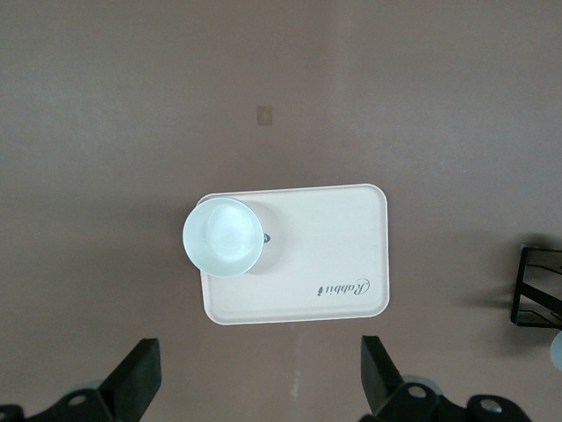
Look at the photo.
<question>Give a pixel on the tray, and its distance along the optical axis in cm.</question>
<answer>column 333, row 229, 55.0cm</answer>
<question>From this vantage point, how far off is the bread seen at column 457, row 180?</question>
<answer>bread not found</answer>
